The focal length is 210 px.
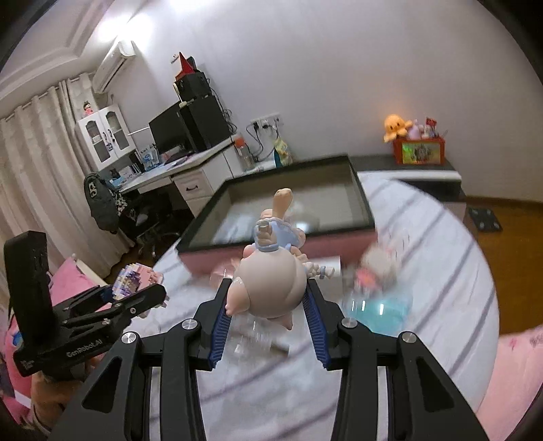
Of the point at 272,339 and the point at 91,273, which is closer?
the point at 272,339

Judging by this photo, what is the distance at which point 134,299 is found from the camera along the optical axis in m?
0.144

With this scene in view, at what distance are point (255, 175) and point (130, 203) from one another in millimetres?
1735

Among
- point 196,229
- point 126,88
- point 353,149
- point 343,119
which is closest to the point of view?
point 196,229

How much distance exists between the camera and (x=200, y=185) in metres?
1.272

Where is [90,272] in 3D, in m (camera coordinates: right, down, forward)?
(-1.013, 0.227, 0.861)

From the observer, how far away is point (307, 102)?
117.6 centimetres

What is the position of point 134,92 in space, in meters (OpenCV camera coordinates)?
(-1.426, -1.508, 1.531)

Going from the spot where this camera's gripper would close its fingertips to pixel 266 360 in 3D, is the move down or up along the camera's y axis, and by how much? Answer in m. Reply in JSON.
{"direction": "down", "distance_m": 0.089}

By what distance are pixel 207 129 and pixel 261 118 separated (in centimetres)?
39.4

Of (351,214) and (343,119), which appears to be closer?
(351,214)

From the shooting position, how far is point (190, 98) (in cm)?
114.2

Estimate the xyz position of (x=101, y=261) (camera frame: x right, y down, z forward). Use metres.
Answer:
(-2.002, 0.348, 1.922)

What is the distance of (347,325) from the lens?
7.3 centimetres

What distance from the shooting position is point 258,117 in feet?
4.510

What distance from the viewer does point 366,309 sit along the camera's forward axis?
186mm

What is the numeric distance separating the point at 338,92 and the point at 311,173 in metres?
1.059

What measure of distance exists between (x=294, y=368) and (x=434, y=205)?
31.3 centimetres

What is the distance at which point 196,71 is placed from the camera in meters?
1.107

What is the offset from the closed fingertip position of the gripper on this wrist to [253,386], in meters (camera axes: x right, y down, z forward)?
(-0.014, 0.109, 0.030)

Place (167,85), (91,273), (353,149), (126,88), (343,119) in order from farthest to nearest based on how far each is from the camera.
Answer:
(126,88)
(167,85)
(353,149)
(343,119)
(91,273)

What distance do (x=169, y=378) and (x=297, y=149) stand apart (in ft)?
5.098

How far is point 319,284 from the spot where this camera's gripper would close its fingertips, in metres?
0.099

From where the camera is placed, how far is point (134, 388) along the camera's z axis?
4.3 centimetres

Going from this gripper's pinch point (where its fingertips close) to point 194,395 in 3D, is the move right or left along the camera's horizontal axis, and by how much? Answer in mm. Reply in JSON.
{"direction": "left", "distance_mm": 23}

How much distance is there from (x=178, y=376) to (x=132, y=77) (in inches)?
101.84

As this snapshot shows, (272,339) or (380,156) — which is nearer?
(272,339)
